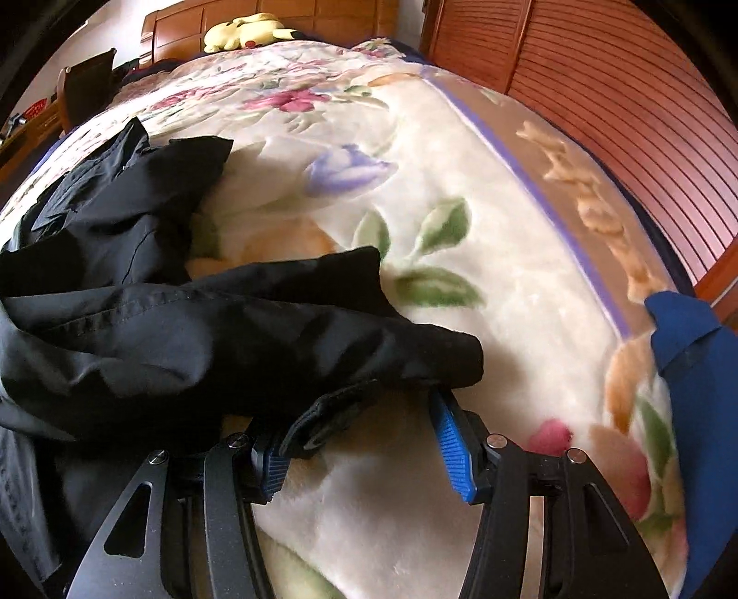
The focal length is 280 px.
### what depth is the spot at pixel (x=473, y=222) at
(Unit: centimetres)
14.7 centimetres

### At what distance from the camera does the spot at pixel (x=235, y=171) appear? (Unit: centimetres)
18.1 centimetres

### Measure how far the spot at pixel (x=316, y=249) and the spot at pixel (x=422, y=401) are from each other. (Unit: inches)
3.6 inches

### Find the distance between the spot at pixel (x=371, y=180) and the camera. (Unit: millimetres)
174 millimetres

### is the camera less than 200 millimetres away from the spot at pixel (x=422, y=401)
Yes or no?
yes

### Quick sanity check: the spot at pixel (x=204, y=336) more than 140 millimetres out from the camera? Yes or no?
no

